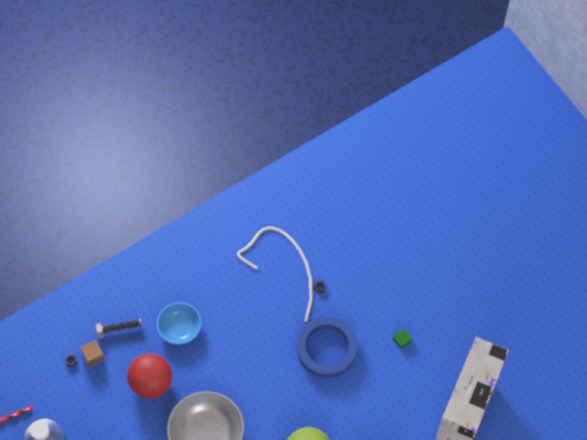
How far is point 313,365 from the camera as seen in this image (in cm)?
251.7

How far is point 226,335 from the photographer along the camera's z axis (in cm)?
256.6

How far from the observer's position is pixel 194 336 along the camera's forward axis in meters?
2.539

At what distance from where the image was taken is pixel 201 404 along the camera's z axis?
8.204 feet

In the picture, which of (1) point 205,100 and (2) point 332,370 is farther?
(1) point 205,100

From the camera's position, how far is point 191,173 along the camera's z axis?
3394 mm

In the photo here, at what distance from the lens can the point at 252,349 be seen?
255.5cm

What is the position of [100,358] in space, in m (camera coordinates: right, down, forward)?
(-0.337, 0.242, 2.532)

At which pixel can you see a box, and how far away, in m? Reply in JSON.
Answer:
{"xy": [472, 391], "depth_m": 2.326}

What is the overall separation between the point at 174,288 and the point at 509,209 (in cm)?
62.9

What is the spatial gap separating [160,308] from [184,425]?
0.224 meters

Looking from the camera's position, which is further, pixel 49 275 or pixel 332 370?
pixel 49 275

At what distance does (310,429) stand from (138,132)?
1.219 meters

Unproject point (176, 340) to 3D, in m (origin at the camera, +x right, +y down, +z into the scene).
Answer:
(-0.206, 0.212, 2.554)

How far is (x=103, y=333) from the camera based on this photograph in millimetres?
2553

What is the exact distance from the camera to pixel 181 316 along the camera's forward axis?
2577 millimetres

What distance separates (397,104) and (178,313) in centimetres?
58.6
